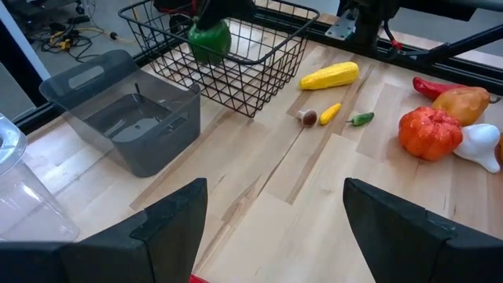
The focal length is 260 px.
Which way, left or right in the camera view, would the larger green fruit at (214, 38) need to slide to close the horizontal gap with the red-orange tomato at (430, 134)?
a. left
b. right
b

Suppose the image is a map with north at the top. Is the larger green fruit at (214, 38) north of the red-orange tomato at (430, 134)?
a. yes
b. no
a

If a vertical line is drawn on the image halfway between the larger green fruit at (214, 38) and the red-orange tomato at (430, 134), is the larger green fruit at (214, 38) to its left or right?
a. left
b. right
a

